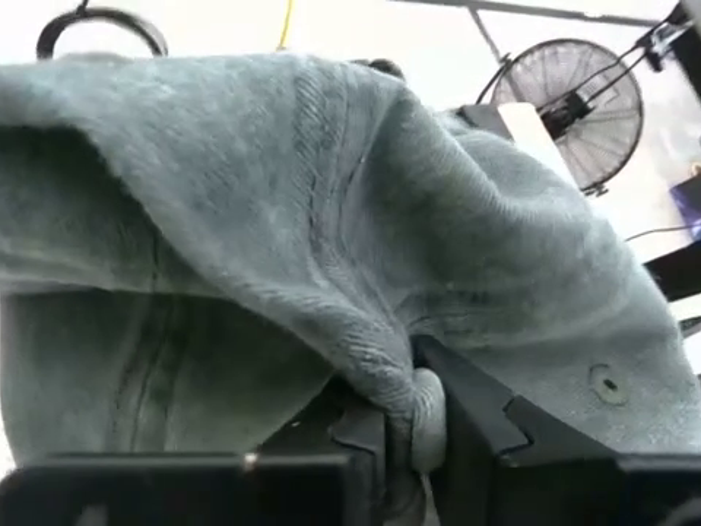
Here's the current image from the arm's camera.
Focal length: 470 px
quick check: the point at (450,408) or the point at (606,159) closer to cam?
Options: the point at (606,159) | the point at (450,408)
the point at (450,408)
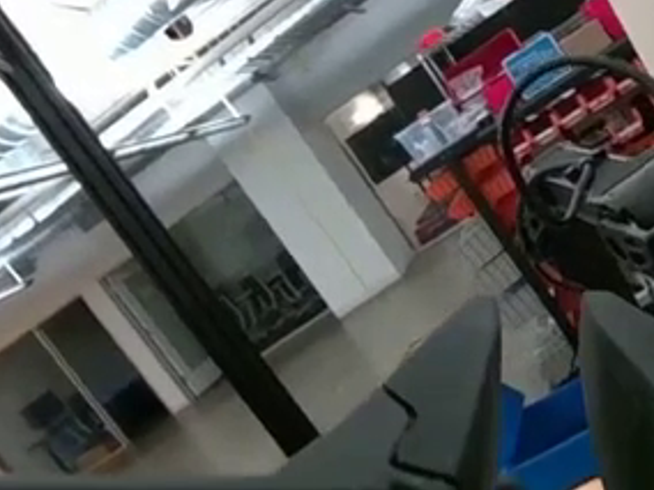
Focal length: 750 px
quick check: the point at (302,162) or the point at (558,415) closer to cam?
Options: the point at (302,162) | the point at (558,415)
the point at (558,415)
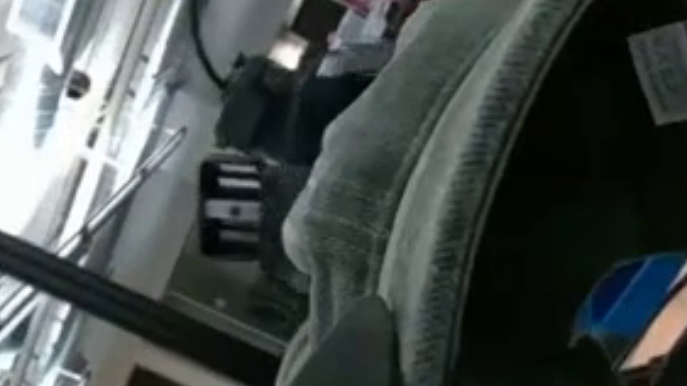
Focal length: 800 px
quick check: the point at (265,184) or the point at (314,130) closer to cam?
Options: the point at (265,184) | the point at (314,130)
the point at (265,184)
